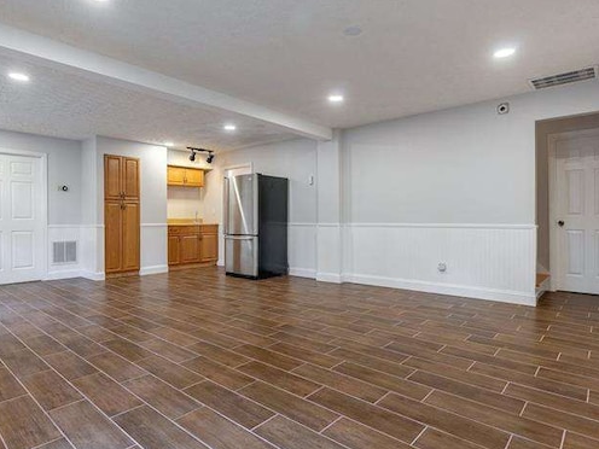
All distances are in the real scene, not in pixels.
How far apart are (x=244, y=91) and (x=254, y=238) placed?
2.82m

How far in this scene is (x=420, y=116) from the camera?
5223mm

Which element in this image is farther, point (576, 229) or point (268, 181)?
point (268, 181)

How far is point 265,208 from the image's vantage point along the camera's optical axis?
6.52 meters

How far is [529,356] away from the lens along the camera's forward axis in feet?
9.33

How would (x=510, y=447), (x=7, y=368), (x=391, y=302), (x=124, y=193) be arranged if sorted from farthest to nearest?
(x=124, y=193)
(x=391, y=302)
(x=7, y=368)
(x=510, y=447)

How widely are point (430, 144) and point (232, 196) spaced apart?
3424 millimetres

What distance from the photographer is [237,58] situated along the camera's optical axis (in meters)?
3.29

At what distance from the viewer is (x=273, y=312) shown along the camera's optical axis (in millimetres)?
4081

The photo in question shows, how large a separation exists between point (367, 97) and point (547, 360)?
124 inches

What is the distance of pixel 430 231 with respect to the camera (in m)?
5.21

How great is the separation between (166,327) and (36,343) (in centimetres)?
103

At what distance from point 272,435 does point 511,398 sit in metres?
1.39

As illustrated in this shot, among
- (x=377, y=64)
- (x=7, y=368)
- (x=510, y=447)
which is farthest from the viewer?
(x=377, y=64)

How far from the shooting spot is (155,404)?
6.75ft

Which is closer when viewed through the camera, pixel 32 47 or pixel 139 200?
pixel 32 47

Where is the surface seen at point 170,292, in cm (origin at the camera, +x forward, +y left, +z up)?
(510, 180, -95)

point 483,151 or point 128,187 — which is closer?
point 483,151

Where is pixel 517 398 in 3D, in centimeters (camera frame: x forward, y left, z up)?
(220, -123, -99)

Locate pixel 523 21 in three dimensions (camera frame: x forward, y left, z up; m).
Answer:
(2.78, -1.65, 1.50)

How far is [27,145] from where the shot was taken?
19.2 feet

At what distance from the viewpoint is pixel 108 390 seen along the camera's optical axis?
7.26ft

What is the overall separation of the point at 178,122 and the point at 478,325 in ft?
15.0
